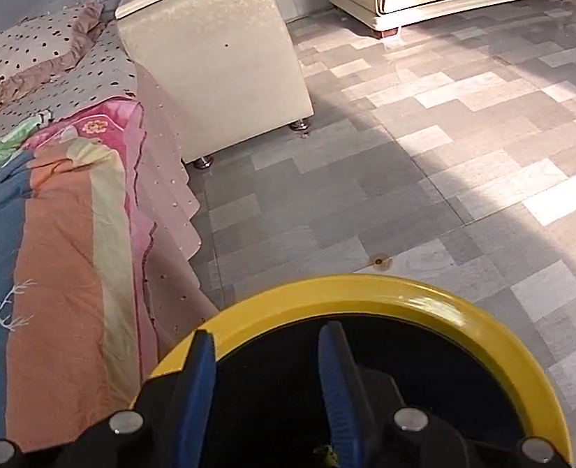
Estimate depth: pixel (341,97). Answer in m. Reply in plain English. -> I'd say 1.50 m.
Estimate depth: pixel (75,167). Answer in m. Reply in plain English. -> I'd say 0.57 m.
Estimate depth: pixel (348,96). Answer in m. Reply in plain English. -> I'd say 1.50 m.
Estimate depth: pixel (498,91). Answer in m. Reply in plain English. -> I'd say 1.29 m.
Estimate depth: pixel (308,122). Answer in m. Reply in plain English. -> I'd say 1.43 m.
Estimate depth: pixel (378,132). Answer in m. Reply in plain English. -> I'd say 1.29 m.
Is pixel (459,304) more than 0.11 m from where the picture was taken? (Y/N) -> Y
